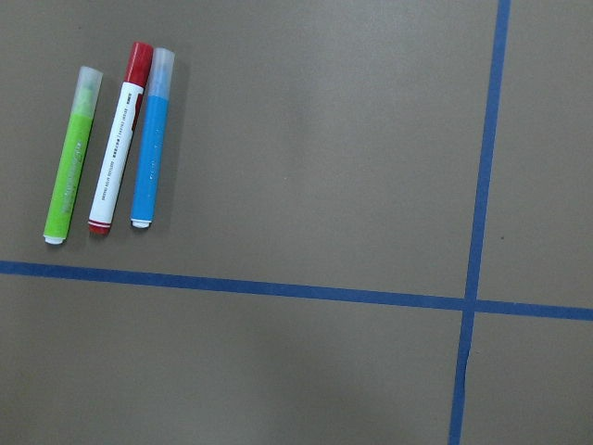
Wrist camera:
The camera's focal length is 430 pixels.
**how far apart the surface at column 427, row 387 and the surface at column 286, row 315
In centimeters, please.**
About 13.0 cm.

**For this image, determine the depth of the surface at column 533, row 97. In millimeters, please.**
That's 346 mm.

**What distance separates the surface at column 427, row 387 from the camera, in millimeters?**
Estimated at 348 mm.

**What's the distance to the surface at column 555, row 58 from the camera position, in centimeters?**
Its depth is about 34.6 cm.

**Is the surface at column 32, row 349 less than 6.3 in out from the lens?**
no

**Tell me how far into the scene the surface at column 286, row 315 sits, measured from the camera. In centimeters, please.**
34.0 cm, roughly.

